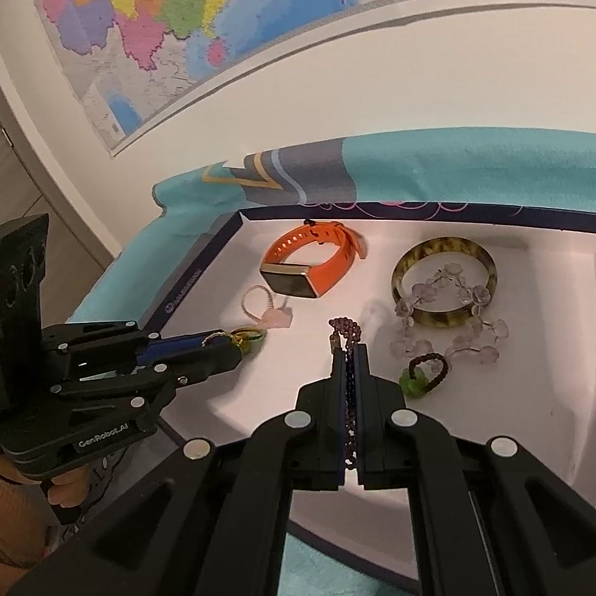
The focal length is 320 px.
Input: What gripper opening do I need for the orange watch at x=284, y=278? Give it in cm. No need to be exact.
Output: Roughly 7cm.
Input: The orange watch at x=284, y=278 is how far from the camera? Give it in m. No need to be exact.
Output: That's 0.21m.
